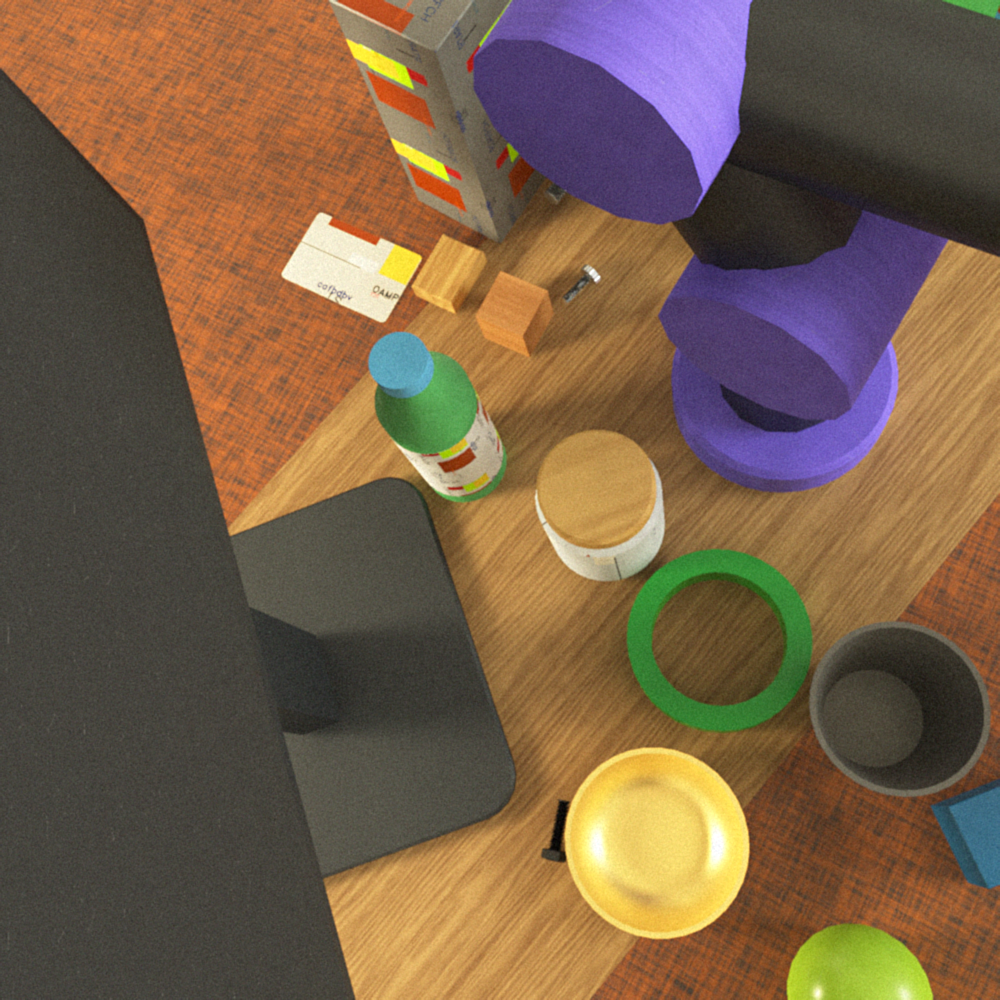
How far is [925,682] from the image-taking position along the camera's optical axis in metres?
0.58

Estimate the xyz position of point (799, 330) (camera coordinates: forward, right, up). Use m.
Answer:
(0.453, 0.126, 0.071)

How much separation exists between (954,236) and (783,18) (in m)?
0.10

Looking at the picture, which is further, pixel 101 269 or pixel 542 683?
pixel 542 683

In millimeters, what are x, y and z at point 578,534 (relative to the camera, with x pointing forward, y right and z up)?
(568, 41, -18)

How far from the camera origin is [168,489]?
0.48 metres

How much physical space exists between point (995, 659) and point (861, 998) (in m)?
0.20

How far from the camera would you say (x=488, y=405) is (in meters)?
0.70

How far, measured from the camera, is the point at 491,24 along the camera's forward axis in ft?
1.87

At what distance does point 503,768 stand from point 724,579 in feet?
0.56

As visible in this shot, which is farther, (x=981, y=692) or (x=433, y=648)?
(x=433, y=648)

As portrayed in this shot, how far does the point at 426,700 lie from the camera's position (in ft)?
2.11

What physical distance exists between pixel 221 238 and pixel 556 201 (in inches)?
9.49

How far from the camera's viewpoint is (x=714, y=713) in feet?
1.97

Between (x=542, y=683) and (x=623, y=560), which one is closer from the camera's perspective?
(x=623, y=560)

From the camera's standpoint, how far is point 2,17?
851 millimetres

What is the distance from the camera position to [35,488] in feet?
1.19
